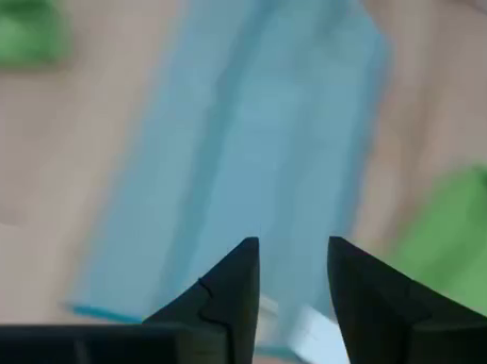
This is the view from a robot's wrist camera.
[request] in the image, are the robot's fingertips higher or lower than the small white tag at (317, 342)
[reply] Higher
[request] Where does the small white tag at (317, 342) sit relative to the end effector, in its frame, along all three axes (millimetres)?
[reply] Right by 31 mm / down by 144 mm / forward by 116 mm
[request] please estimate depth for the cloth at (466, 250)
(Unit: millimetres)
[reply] 289 mm
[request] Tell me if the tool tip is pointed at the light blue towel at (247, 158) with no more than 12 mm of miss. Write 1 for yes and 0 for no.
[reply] 0
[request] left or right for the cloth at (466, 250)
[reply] Right
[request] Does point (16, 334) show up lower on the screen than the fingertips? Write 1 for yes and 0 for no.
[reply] 1
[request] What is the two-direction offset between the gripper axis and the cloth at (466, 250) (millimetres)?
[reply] Right by 160 mm / down by 88 mm
